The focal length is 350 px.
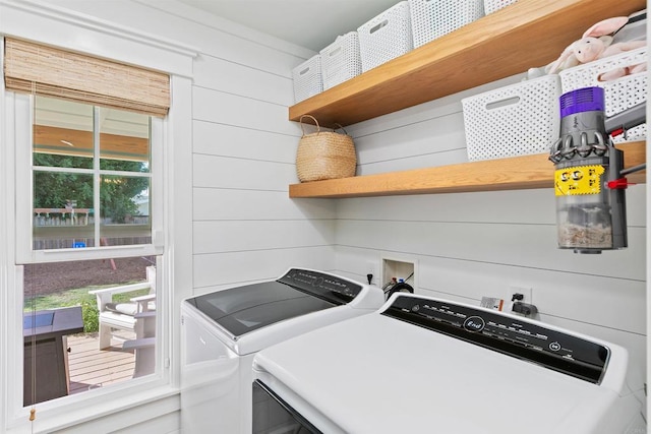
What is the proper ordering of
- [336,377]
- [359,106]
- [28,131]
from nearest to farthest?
1. [336,377]
2. [28,131]
3. [359,106]

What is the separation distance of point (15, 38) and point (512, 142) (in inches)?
74.9

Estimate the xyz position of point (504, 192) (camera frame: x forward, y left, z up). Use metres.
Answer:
(1.49, -0.76, 0.10)

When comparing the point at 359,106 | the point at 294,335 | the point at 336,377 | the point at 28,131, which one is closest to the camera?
the point at 336,377

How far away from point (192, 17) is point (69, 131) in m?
0.82

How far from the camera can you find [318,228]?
2.29 meters

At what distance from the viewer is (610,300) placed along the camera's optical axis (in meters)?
1.21

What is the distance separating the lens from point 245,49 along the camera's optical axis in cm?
197

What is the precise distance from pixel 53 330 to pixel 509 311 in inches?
77.9

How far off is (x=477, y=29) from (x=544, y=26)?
0.20 m

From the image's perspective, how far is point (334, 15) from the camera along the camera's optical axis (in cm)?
183

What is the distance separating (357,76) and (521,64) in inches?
26.8

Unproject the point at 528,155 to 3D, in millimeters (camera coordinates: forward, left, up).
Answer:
(1106, -641, 196)

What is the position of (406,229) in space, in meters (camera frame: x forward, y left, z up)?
(1.89, -0.44, -0.07)

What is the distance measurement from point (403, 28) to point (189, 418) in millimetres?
1954

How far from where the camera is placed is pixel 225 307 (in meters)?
1.46

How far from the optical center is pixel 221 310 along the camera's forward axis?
4.70ft

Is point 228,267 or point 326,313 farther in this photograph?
point 228,267

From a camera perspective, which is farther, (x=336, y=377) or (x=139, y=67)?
(x=139, y=67)

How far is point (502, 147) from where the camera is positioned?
1.18m

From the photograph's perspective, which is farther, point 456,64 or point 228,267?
point 228,267

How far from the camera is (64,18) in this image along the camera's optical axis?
1.45 m

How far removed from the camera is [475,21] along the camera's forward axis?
3.89 feet
